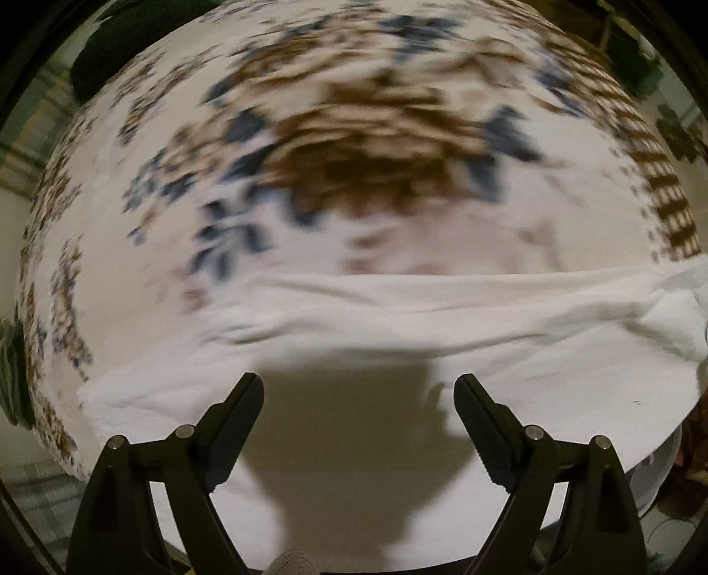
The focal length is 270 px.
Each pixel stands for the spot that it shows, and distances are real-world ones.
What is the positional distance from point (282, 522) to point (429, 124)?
0.341 metres

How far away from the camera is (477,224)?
0.156 m

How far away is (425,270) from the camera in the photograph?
15.9 cm

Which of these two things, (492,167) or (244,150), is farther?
(244,150)

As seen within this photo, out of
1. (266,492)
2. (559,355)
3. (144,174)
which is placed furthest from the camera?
(144,174)

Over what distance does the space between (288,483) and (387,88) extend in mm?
329

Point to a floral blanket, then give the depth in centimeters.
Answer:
(354,146), 17.5 centimeters

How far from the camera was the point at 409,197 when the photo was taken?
0.164 metres

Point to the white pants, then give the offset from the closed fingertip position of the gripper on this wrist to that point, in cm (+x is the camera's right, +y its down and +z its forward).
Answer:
[442, 335], offset (5.2, -1.3, 2.7)

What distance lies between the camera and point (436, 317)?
0.520 ft

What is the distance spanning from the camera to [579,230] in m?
0.141

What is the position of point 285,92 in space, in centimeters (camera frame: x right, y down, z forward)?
(-6.7, -19.4, 19.2)

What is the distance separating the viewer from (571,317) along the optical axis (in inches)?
5.52

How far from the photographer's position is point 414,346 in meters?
0.161

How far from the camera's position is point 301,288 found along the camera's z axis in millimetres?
172

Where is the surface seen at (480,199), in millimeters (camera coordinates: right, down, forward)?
(81, -66, 156)

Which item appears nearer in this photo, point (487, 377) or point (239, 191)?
point (487, 377)

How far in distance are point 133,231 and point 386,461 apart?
0.319 metres

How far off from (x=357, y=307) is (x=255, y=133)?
0.177m
